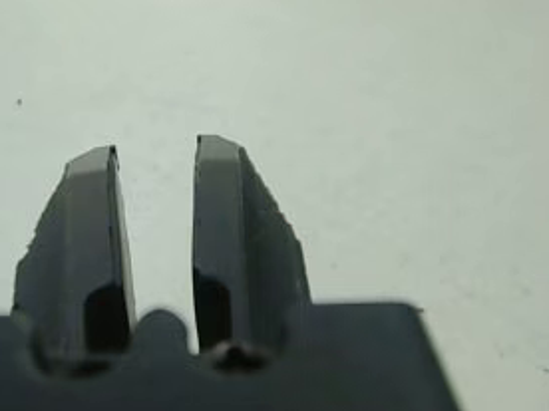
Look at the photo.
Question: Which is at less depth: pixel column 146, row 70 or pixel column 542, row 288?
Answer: The nearer one is pixel column 542, row 288.

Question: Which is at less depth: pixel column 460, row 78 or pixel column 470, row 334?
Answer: The nearer one is pixel column 470, row 334.

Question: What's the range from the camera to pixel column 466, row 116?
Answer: 31.1 centimeters from the camera.

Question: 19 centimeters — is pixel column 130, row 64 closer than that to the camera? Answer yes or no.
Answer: No

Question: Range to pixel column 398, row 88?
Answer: Looks like 31.9 centimeters.

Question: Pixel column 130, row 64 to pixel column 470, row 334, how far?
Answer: About 19.9 centimeters.

